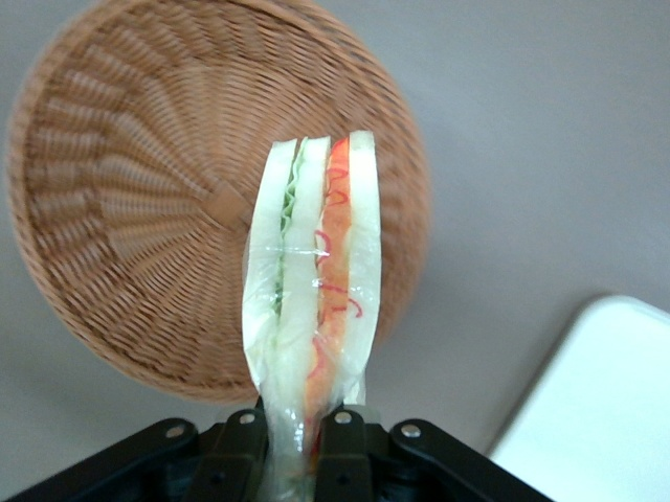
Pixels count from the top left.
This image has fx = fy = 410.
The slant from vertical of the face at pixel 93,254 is 31°.
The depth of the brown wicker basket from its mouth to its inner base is 4.8 centimeters.
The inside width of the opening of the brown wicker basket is 27.8 centimeters.
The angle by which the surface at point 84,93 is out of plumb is 32°.
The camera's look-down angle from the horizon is 77°.
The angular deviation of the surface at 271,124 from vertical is 89°.
